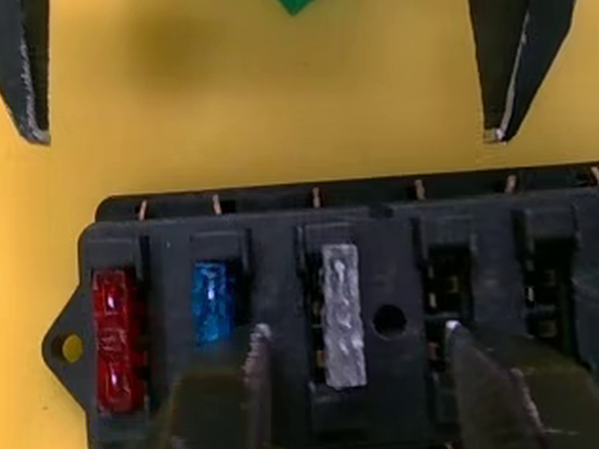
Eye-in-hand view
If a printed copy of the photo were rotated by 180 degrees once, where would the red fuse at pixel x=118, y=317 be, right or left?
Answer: right
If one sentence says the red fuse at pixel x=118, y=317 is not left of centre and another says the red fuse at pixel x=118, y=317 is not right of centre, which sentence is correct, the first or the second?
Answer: the second
